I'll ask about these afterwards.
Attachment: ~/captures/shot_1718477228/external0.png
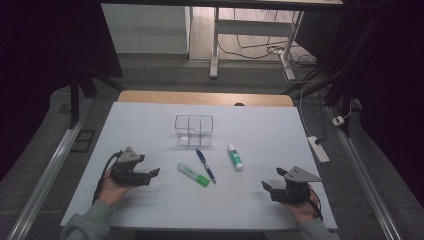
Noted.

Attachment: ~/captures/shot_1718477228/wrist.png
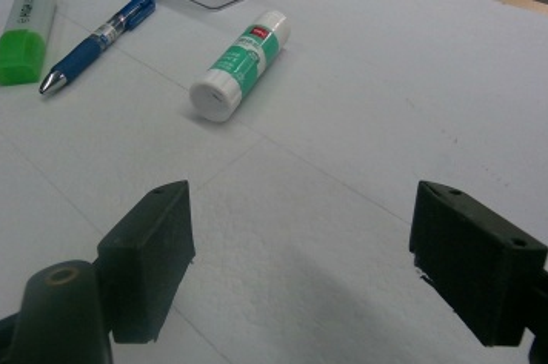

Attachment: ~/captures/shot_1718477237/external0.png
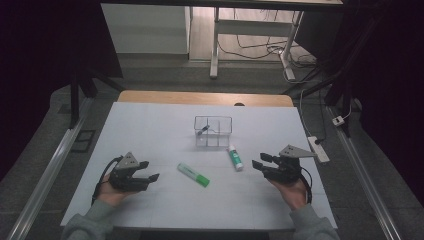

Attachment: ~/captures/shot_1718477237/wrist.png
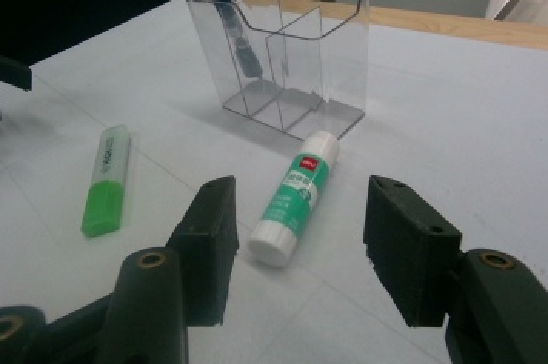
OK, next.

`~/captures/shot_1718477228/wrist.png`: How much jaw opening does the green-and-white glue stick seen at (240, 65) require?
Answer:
2.4 centimeters
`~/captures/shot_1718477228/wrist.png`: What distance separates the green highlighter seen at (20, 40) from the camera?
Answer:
20.7 centimeters
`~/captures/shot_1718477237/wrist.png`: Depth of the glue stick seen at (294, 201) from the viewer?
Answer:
19.3 centimeters
